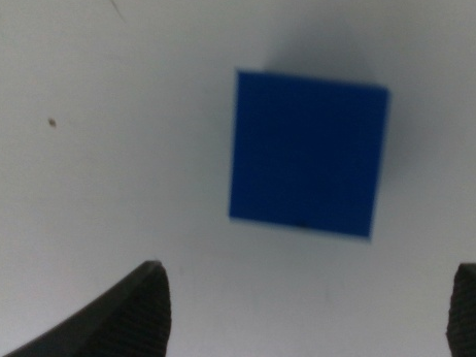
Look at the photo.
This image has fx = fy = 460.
Measured across, the blue cube @ (308, 152) comes to 49 mm.
The photo places the blue cube @ (308, 152) at a depth of 155 mm.
